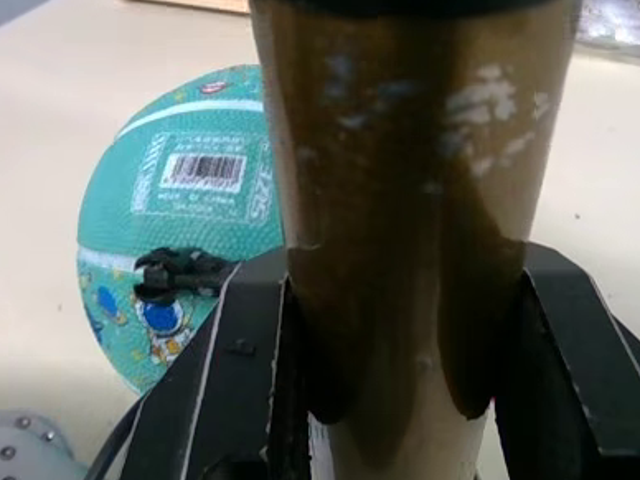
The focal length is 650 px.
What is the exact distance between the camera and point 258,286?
0.239ft

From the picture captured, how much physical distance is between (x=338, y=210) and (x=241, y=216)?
0.169m

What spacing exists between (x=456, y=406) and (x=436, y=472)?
0.013 m

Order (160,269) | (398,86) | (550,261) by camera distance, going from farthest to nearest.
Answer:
(160,269), (550,261), (398,86)

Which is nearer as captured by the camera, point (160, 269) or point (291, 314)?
point (291, 314)

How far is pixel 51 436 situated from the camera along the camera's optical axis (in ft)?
0.848

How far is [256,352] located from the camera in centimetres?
6.4

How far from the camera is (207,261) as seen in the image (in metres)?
0.220

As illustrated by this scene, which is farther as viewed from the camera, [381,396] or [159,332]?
[159,332]

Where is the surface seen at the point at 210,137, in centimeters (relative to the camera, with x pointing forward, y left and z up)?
(24.0, 4.1, 3.8)

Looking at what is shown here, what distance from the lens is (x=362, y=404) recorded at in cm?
7.7

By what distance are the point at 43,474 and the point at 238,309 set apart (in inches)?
8.39

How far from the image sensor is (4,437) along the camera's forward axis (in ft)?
0.822

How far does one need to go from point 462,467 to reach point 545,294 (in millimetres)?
33

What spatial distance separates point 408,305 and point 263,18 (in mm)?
31

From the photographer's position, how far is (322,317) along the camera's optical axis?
0.070m

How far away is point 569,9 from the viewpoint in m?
0.057

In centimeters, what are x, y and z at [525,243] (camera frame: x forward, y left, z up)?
(6.9, -2.2, 0.0)

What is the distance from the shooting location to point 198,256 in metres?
0.221

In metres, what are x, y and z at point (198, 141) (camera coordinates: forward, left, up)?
(0.241, 0.046, 0.037)

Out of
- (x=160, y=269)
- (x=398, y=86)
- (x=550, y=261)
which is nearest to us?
(x=398, y=86)

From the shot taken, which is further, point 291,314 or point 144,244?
point 144,244

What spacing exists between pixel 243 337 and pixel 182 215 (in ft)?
0.562
